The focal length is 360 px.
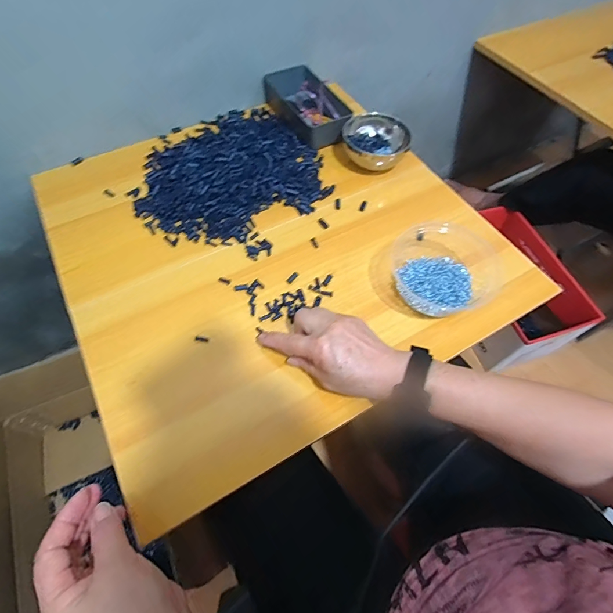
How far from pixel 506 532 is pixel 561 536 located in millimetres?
50

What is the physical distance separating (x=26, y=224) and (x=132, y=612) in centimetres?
64.1

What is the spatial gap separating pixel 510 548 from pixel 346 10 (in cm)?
87.0

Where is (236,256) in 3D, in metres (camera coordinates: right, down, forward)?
(-0.101, -0.071, 0.517)

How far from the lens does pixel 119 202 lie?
1.854 ft

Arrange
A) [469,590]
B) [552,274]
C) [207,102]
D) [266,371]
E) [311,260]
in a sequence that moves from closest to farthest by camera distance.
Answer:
[469,590] < [266,371] < [311,260] < [207,102] < [552,274]

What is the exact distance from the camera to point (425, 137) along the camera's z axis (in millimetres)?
1012

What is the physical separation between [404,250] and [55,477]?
891mm

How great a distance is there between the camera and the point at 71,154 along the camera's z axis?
1.980 feet

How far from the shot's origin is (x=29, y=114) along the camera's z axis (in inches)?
21.71

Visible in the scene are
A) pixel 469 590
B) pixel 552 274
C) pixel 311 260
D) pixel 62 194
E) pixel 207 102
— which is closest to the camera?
pixel 469 590

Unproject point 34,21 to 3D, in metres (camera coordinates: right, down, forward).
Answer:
(-0.388, -0.406, 0.513)

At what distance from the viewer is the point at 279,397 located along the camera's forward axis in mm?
431

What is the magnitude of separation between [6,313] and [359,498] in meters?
0.787

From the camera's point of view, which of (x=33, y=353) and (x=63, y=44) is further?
(x=33, y=353)

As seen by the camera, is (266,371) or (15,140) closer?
(266,371)

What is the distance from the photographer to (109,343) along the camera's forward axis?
0.440 m

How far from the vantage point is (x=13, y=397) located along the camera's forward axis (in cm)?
72.1

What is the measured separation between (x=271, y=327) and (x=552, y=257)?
82.0 centimetres

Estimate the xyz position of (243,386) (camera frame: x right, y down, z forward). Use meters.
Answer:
(-0.075, 0.096, 0.431)

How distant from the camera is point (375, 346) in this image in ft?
1.261

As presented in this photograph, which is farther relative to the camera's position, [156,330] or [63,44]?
[63,44]

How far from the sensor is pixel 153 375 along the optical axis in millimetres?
420
